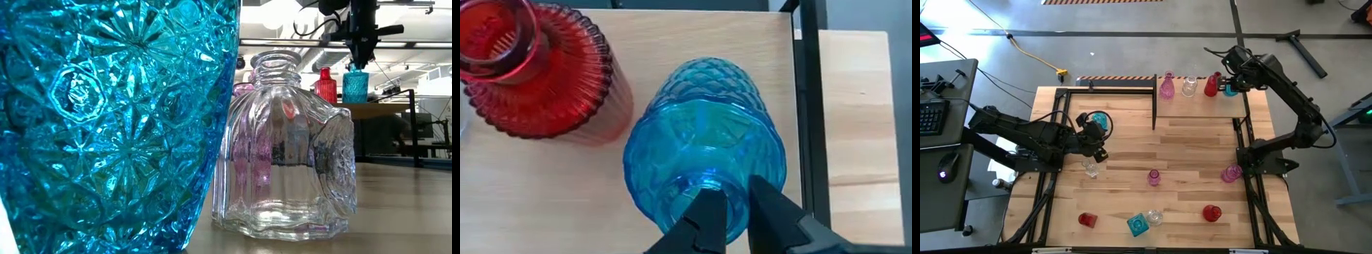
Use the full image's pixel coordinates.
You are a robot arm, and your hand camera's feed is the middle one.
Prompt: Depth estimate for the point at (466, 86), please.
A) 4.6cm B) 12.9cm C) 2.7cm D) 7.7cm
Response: B) 12.9cm

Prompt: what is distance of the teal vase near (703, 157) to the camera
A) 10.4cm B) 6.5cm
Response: A) 10.4cm

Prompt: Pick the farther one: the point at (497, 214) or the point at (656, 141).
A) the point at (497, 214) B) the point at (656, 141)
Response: A) the point at (497, 214)

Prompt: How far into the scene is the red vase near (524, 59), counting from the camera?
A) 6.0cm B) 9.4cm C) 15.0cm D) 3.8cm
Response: B) 9.4cm

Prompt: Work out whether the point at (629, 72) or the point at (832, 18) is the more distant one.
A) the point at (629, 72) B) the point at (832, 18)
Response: B) the point at (832, 18)

